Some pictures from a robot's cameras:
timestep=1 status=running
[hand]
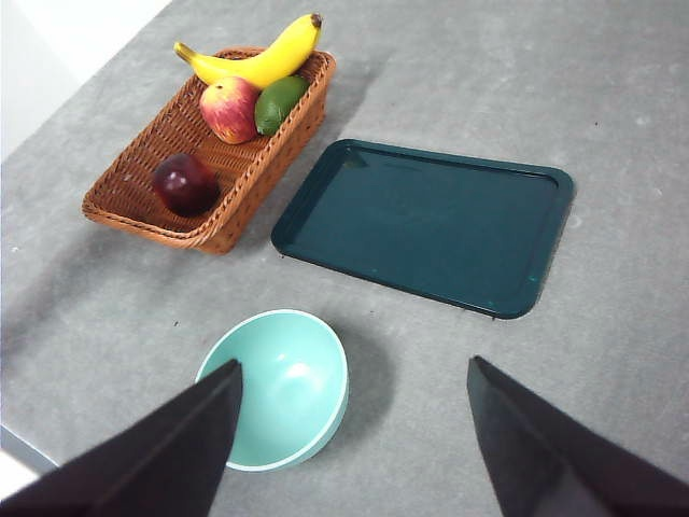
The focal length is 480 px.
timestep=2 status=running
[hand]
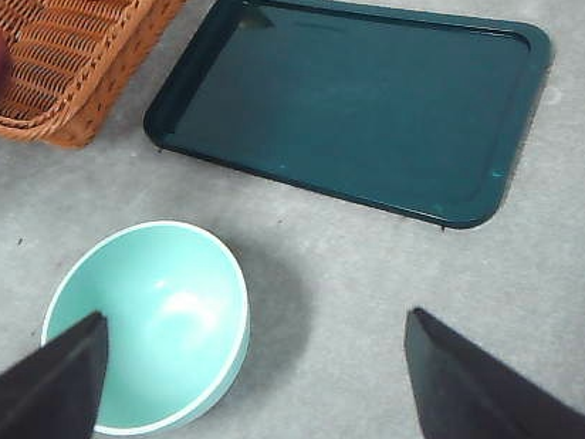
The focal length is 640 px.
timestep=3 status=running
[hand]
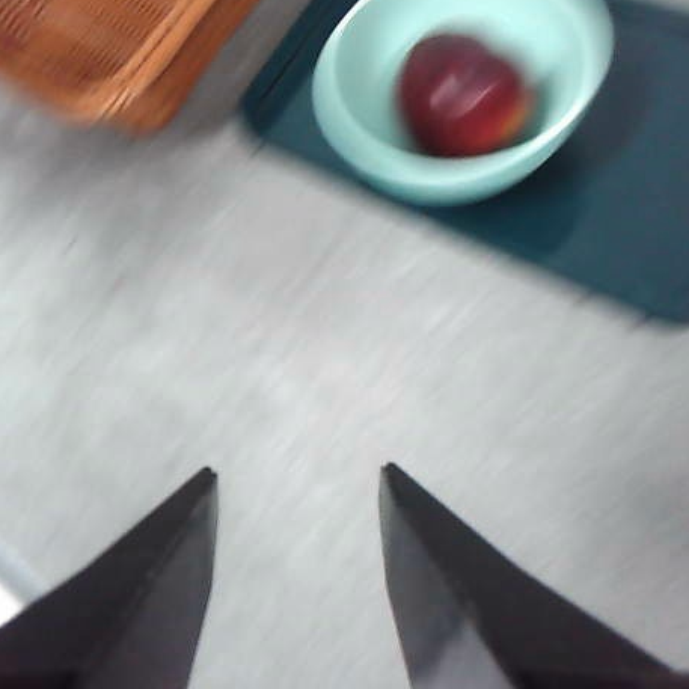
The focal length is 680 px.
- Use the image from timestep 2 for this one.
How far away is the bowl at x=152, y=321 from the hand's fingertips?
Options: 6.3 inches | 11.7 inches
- 11.7 inches
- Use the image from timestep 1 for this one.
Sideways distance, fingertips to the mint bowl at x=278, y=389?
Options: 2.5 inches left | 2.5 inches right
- 2.5 inches left
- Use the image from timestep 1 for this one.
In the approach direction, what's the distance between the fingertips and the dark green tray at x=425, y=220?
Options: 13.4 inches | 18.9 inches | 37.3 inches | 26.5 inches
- 13.4 inches
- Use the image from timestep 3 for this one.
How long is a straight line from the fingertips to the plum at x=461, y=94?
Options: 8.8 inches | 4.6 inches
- 8.8 inches
